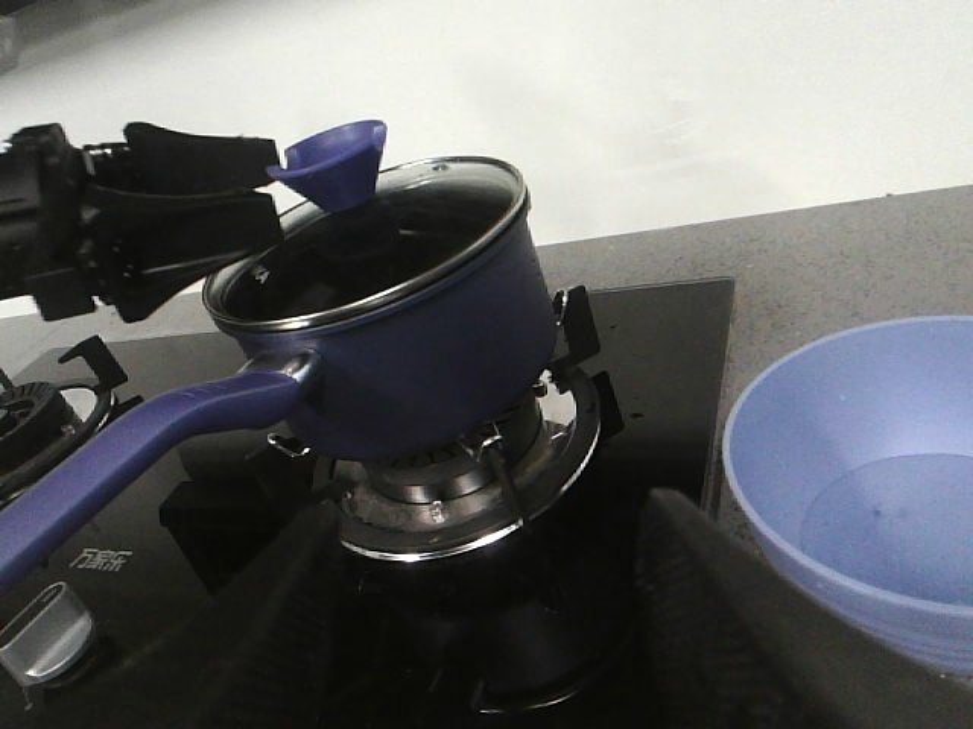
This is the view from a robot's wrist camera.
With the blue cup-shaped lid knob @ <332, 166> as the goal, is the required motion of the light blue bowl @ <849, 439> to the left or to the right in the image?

left

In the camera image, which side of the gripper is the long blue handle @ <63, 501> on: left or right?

left

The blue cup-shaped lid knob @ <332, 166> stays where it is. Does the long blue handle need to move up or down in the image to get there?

up

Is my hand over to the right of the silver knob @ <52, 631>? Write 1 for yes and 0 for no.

1

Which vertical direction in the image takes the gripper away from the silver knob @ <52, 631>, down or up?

up

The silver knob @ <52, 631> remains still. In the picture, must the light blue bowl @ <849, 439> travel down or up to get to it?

down

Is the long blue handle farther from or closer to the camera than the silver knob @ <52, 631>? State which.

closer

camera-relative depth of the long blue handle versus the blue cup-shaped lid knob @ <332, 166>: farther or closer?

closer

